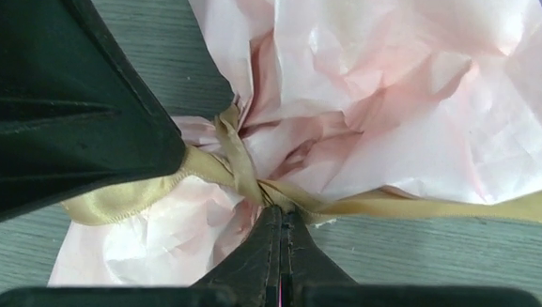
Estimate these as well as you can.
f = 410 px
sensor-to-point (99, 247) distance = 6.5 inches.
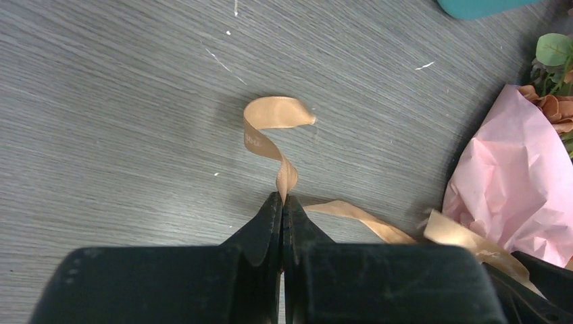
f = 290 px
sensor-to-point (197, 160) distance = 8.4 inches.
